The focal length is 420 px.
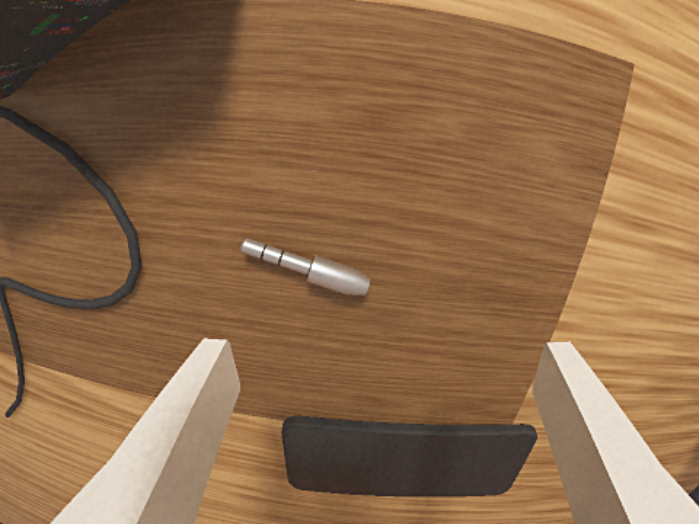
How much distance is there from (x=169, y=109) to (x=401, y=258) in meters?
0.113

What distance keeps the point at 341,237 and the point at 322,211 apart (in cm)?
1.3

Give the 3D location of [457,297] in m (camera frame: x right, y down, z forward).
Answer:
(0.048, 0.016, 0.180)

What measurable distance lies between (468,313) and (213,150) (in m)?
0.130

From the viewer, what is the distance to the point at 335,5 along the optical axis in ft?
0.421

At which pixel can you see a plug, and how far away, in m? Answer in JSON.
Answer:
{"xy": [316, 270], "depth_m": 0.166}

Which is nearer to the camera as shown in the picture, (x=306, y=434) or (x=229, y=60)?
(x=229, y=60)

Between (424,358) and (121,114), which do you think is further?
(424,358)

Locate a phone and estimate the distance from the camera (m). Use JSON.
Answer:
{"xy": [404, 457], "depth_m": 0.223}

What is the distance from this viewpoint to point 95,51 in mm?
138

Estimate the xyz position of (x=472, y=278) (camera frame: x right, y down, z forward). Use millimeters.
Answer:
(53, 7, 175)

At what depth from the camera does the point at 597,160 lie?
0.477 feet

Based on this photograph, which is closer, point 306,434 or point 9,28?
point 9,28

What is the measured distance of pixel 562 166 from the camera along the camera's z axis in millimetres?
148

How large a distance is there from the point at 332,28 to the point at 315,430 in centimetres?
19.3

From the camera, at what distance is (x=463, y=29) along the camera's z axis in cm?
12.9

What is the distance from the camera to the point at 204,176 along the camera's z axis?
0.161 m

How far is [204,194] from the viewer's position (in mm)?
165

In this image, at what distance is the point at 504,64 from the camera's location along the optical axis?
0.133 m
